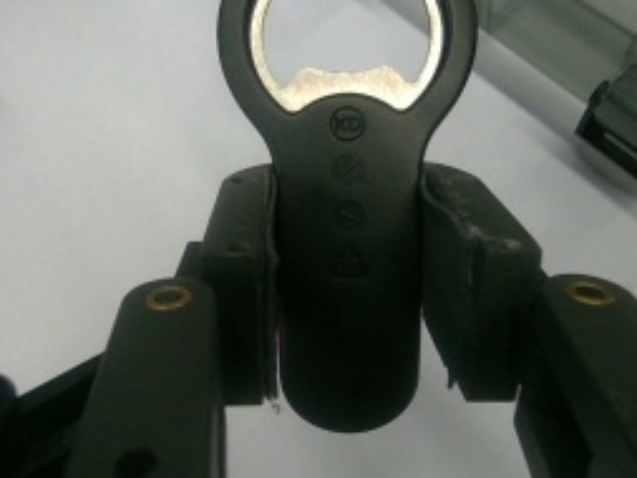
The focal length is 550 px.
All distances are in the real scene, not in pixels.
From point (49, 124) to point (164, 127) it is 56 mm.
Along the camera's viewing axis, point (451, 202) is 82 mm out.
Between point (49, 124) and point (353, 280), the one closer to the camera is point (353, 280).
